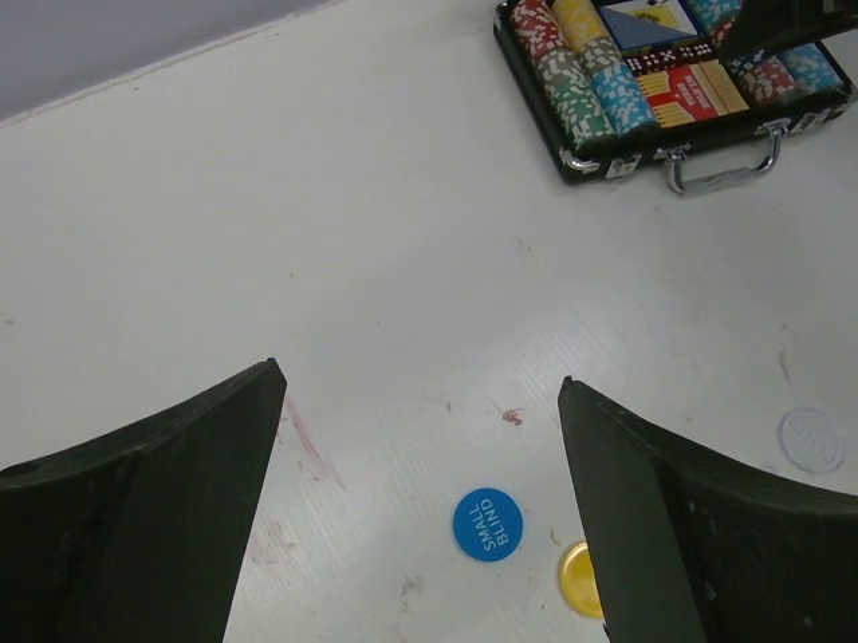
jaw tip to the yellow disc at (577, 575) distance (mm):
288
